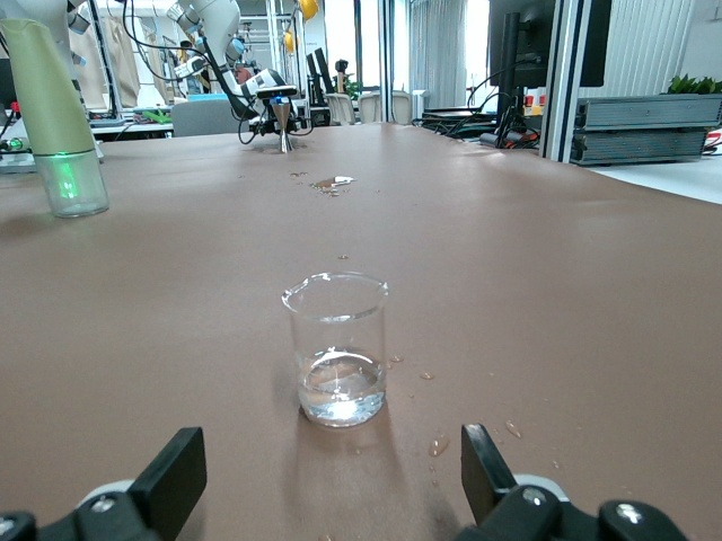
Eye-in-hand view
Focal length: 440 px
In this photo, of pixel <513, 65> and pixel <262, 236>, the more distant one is pixel <513, 65>.
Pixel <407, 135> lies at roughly 137 centimetres from the camera.
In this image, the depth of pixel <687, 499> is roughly 16 centimetres.
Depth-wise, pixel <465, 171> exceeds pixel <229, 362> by 52 centimetres.
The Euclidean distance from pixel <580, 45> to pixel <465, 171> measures 26 centimetres.
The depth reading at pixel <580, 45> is 70 centimetres.
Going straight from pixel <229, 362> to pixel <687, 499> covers 23 centimetres.
